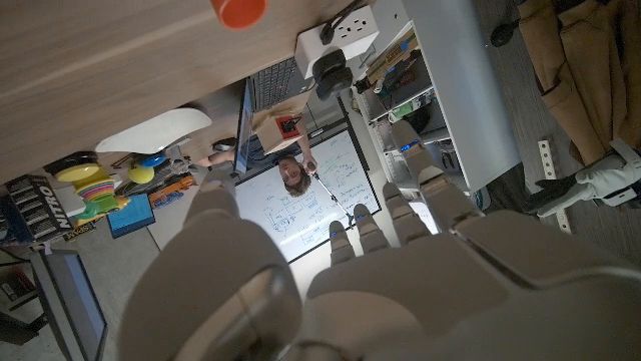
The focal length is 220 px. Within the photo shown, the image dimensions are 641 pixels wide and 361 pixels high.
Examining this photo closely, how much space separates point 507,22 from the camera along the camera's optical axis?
3.492ft

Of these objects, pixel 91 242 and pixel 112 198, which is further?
pixel 91 242

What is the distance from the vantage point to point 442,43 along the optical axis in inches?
49.14

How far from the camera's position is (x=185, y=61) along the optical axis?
0.296 meters

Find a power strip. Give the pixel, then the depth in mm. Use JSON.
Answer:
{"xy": [341, 35], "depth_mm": 374}

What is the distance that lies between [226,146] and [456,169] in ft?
5.184

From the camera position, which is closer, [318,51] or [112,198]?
[318,51]

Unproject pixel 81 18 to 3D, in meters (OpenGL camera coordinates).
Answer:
(-0.200, 0.133, -0.185)

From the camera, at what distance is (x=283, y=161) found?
1568 mm

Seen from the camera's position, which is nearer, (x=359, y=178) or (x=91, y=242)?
(x=91, y=242)

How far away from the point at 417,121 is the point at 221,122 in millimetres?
1714

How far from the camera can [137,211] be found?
1445 millimetres

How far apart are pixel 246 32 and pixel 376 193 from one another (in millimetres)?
2019

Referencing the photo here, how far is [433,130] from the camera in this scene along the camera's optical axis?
1918mm

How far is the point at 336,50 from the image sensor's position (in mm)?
375

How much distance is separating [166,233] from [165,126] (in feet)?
6.246

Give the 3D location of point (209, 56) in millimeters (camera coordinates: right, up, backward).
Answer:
(-156, 173, -310)

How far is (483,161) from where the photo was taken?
135.5 centimetres
